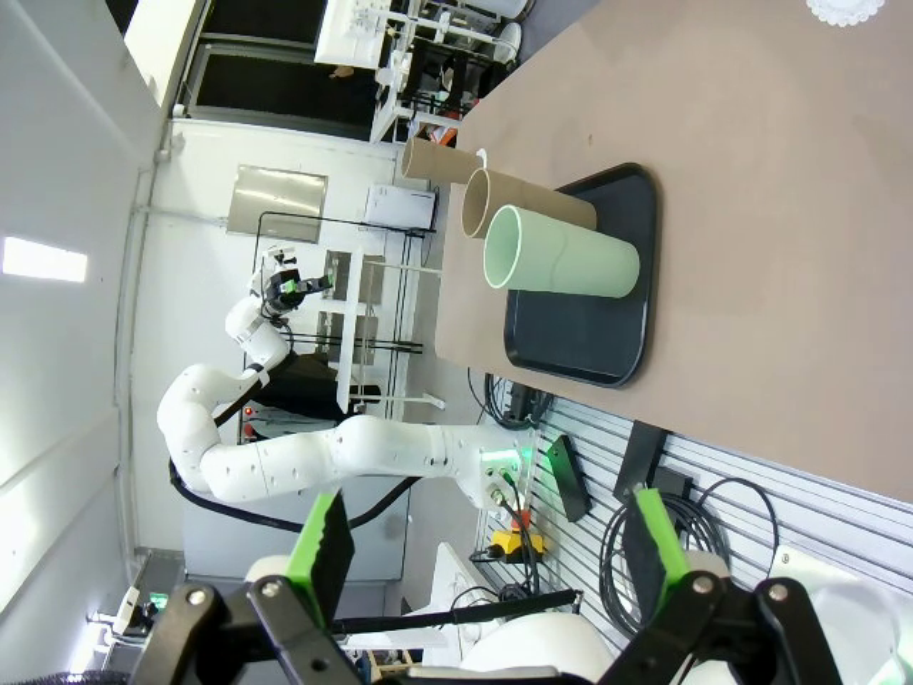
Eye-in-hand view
Input: Does the mint cup at 539,253 measure more than 0.1 m in width?
Output: No.
Input: Down or up in the picture: which way must the black rounded-square tray at 588,338 go to end up at the tan cup at 490,191?
Output: up
Input: Camera directions only: what left/right, up/down and forward/back move takes the mint cup at 539,253 to the tan cup at 490,191? Give it in metres. Use signs: + is right and down and forward.
Output: (-0.043, -0.086, 0.072)
